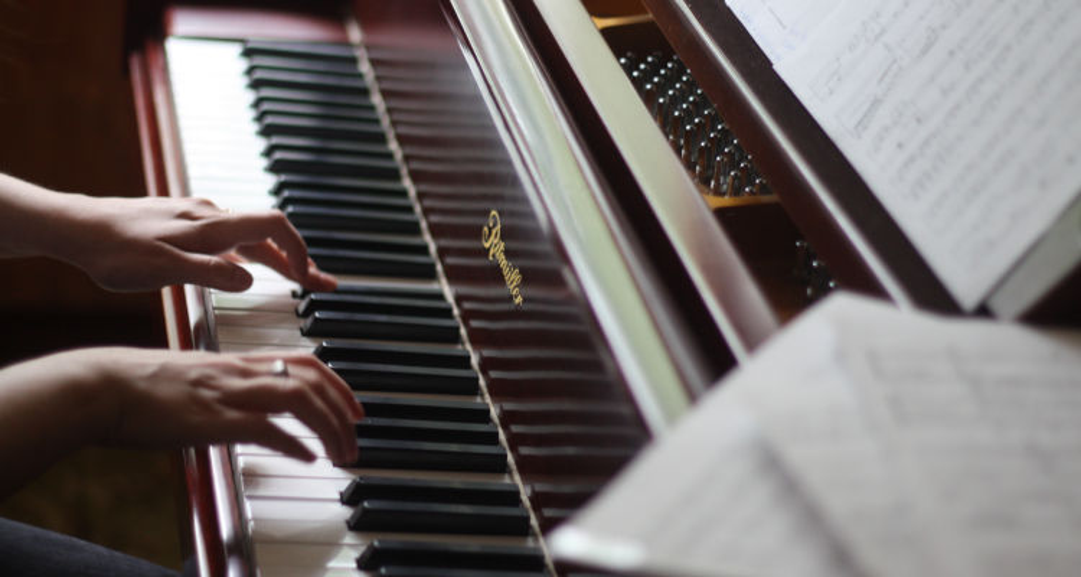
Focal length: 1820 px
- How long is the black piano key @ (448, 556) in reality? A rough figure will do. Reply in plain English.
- Somewhere around 4 in.
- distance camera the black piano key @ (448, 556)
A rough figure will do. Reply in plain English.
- Estimated at 35 in.
